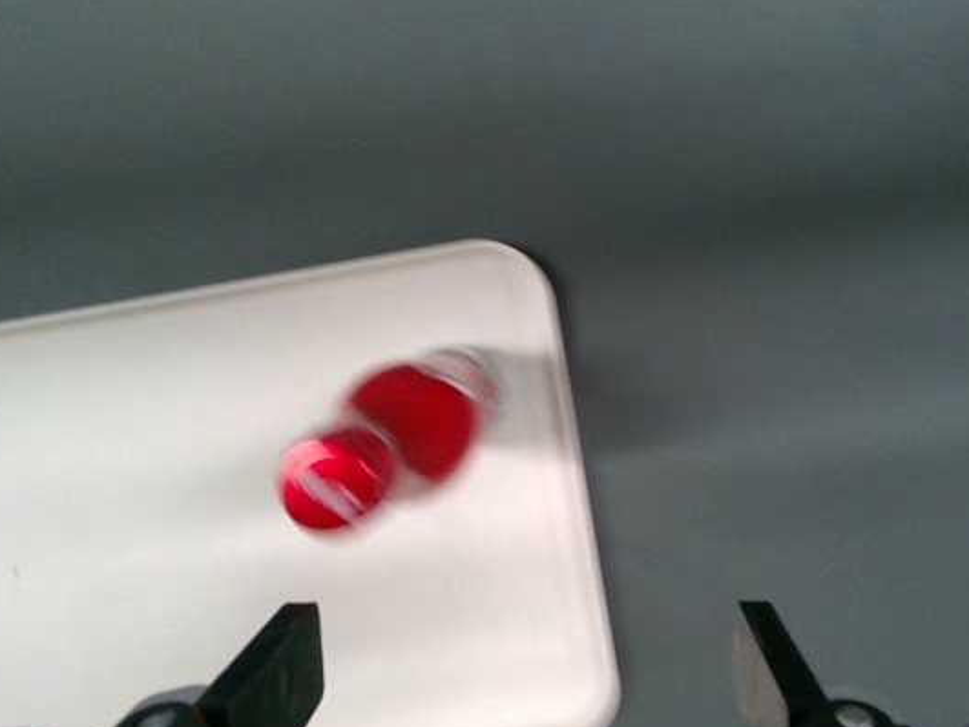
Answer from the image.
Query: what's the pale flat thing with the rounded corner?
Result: a white tray
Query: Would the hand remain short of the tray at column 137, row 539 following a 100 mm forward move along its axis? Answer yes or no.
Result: Yes.
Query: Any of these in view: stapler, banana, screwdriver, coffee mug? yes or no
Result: No
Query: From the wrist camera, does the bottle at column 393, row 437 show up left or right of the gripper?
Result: Left.
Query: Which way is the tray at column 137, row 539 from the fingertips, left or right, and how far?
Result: 219 mm left.
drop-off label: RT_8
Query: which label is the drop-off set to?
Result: RT_8
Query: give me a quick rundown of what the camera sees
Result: A small clear bottle with a red cap and red label is lying near the corner of a white tray, a bit blurred. The tray sits on a plain dark grey surface. Two black gripper fingers show at the bottom edge, open with nothing between them.
